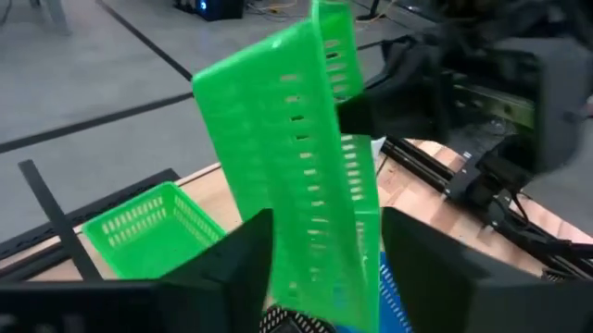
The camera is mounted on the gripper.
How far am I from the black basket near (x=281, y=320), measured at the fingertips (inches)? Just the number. 13.5
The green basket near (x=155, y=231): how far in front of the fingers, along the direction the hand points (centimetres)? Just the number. 24.8
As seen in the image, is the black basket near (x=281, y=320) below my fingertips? yes
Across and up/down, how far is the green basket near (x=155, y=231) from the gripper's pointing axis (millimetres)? left by 203; down by 157
